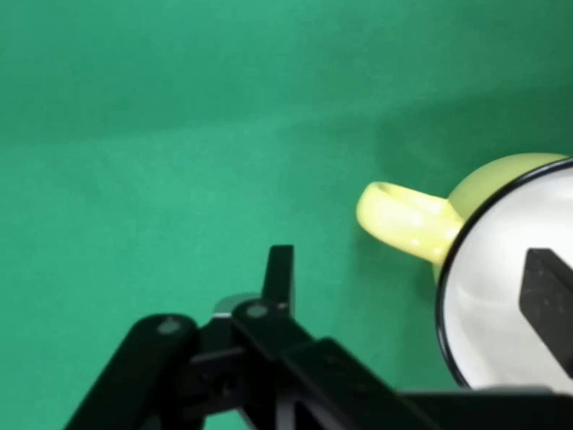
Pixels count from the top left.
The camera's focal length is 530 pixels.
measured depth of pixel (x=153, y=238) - 26.4 cm.
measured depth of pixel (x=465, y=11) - 22.0 cm.
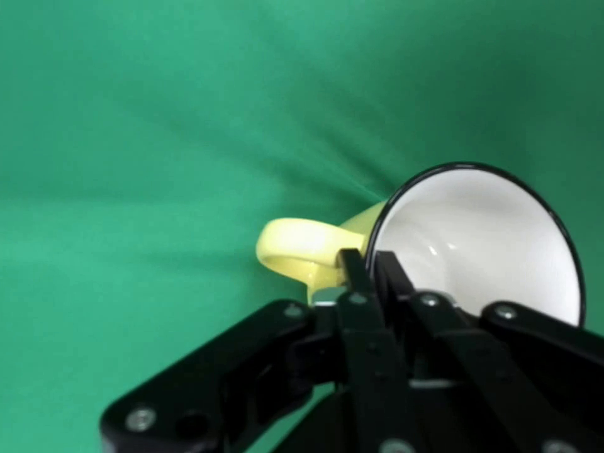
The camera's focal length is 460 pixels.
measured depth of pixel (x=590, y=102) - 25.6 cm.
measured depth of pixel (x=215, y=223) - 25.2 cm.
